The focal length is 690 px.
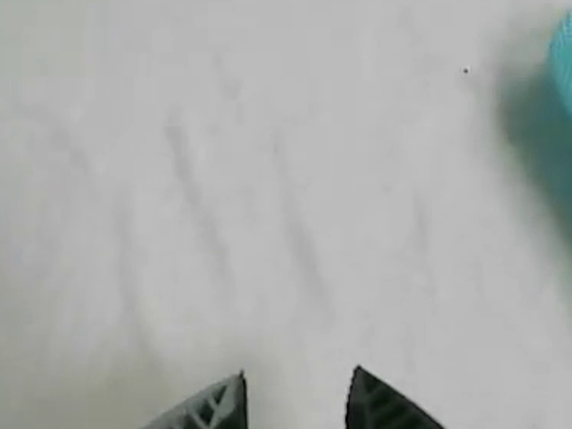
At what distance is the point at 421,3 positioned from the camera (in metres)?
0.23

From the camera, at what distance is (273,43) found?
234 millimetres

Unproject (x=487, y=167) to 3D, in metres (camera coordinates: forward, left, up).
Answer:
(0.202, -0.058, 0.013)

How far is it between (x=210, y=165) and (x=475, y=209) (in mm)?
80

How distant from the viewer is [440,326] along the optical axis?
0.18m

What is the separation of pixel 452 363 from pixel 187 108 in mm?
115

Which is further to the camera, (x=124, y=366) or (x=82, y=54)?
(x=82, y=54)

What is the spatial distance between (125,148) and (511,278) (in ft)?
0.41

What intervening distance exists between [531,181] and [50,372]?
0.479ft

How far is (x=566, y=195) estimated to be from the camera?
0.20m

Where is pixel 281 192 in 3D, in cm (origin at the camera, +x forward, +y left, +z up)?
(20.9, 0.1, 0.7)

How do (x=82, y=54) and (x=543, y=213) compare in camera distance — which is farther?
(x=82, y=54)

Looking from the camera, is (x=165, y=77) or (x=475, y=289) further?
(x=165, y=77)

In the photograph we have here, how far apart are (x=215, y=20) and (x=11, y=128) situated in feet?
0.25

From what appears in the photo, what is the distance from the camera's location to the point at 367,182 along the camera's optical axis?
207 millimetres

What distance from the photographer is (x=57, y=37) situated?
0.25 m

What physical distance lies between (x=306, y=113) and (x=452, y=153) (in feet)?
0.15

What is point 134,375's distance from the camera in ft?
0.62

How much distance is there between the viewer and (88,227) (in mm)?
213

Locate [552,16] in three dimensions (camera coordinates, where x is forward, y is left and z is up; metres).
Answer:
(0.216, -0.081, 0.060)

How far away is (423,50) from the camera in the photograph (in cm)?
22.4
